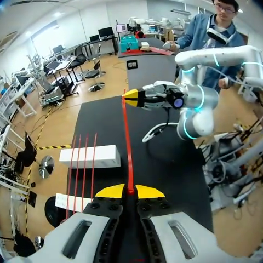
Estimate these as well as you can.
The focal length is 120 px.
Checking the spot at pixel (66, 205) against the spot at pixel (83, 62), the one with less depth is the spot at pixel (66, 205).
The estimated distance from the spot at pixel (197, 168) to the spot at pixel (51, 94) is 282.2 cm.
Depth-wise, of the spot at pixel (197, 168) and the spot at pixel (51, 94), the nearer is the spot at pixel (197, 168).
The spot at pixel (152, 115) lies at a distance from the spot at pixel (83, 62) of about 272.0 cm.
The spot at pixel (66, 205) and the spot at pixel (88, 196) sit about 13.5 cm from each other.
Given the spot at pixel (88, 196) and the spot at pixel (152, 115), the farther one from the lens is the spot at pixel (152, 115).
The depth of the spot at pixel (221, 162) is 84.7 cm.
